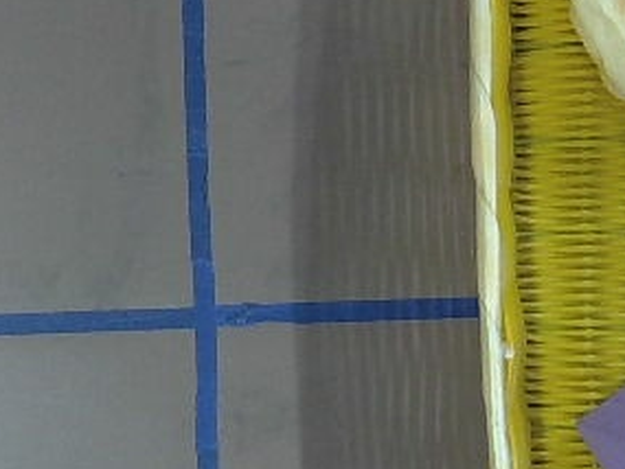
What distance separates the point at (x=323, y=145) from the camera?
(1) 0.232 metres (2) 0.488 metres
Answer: 2
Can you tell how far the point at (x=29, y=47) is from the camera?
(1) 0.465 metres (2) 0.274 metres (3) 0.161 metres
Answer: 1
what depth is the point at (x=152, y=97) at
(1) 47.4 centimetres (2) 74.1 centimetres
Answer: 1
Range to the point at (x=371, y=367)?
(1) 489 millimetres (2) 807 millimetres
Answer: 1
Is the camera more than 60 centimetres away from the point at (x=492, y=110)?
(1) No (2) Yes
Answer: 1
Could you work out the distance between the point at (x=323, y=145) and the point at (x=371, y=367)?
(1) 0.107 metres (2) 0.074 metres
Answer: 1
